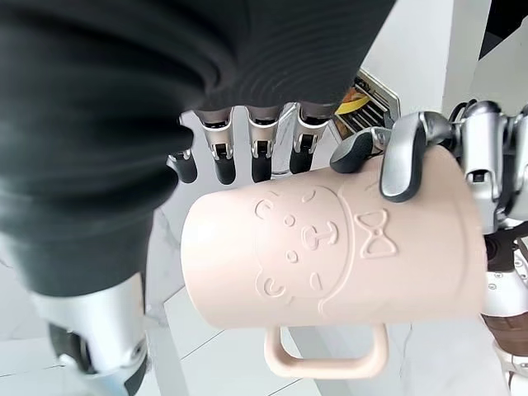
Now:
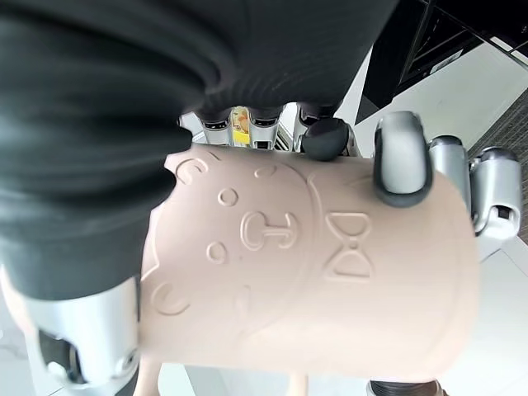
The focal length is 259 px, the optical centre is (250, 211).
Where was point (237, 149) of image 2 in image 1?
moved
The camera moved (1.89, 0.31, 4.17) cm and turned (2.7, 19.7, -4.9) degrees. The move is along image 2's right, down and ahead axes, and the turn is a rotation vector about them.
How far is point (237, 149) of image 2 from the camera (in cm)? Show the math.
Same point in image 1: it moved, so can't triangulate
Estimated depth ≈ 10.4 cm
